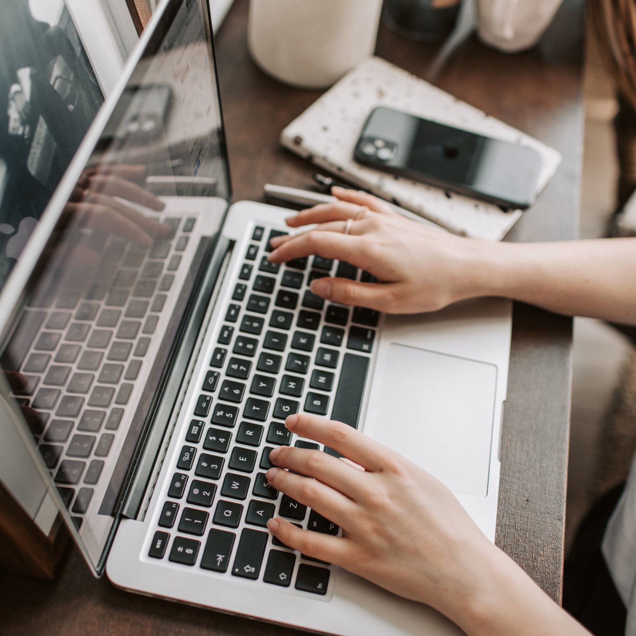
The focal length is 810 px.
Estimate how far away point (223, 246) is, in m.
0.642
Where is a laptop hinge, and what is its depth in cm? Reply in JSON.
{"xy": [176, 385], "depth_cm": 57.1}
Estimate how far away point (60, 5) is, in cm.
51.5
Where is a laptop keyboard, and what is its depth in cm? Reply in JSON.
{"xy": [252, 414], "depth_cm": 56.1}
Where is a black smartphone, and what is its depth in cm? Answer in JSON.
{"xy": [449, 158], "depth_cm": 70.5}
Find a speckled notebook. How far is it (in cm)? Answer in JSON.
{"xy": [412, 97], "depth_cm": 75.6}
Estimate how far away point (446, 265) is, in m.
0.611
